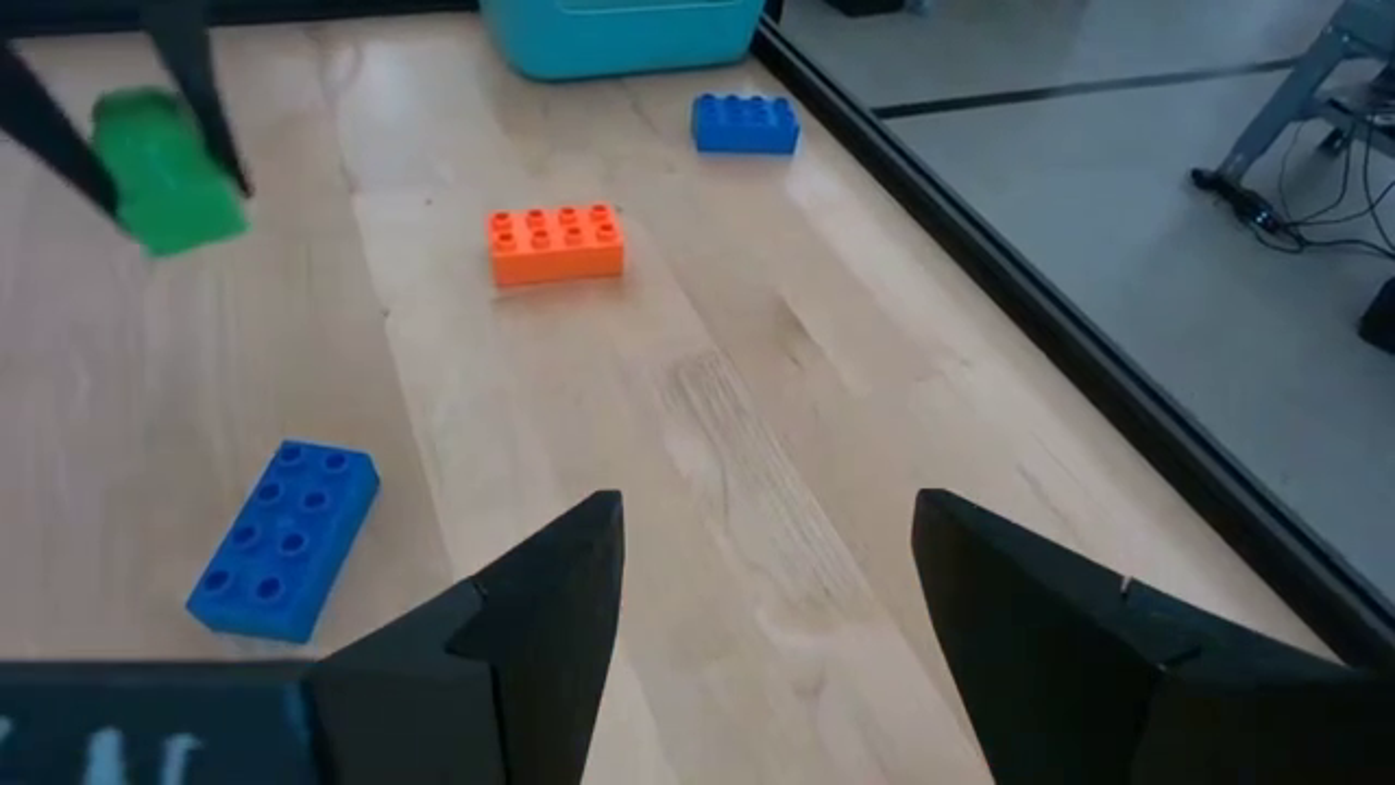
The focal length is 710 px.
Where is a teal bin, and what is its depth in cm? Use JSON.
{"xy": [563, 40], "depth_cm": 42.9}
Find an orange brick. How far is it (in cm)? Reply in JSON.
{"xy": [559, 243], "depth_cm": 32.9}
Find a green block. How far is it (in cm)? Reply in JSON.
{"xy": [177, 192], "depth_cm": 21.7}
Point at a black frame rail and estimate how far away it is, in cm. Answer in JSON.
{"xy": [1339, 602], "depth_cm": 26.9}
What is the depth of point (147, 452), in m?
0.255
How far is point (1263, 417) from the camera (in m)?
1.583
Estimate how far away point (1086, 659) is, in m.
0.066
